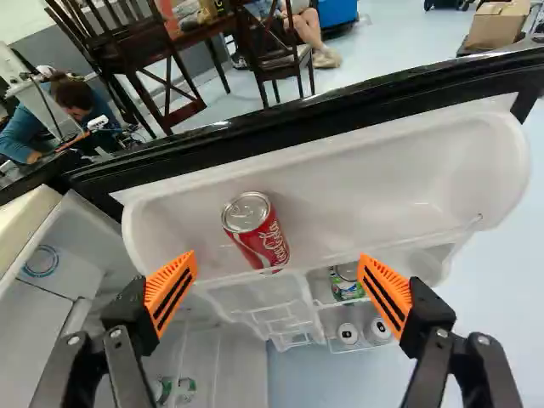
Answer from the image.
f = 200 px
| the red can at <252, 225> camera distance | 20 cm |
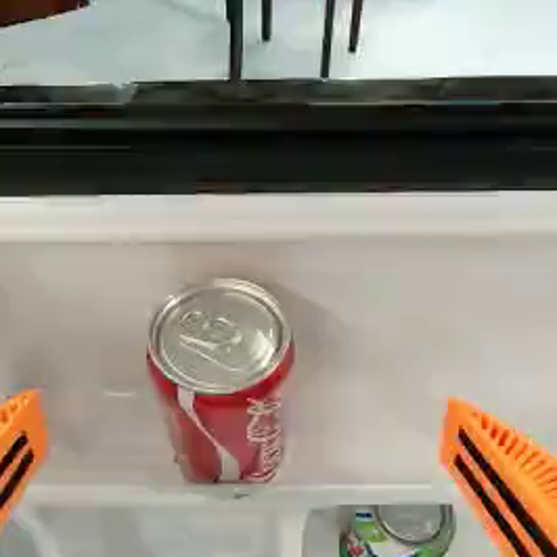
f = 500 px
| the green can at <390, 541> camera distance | 32 cm |
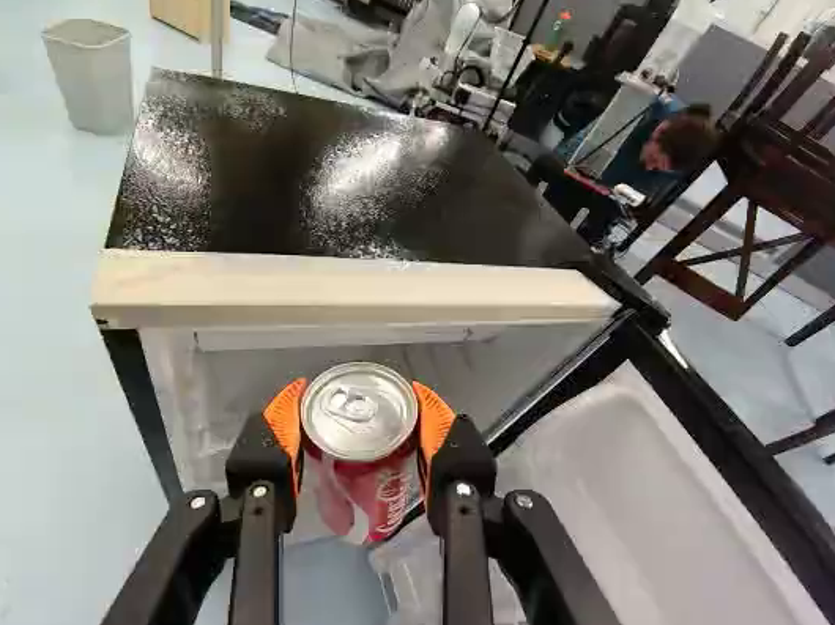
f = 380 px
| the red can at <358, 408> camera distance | 17 cm |
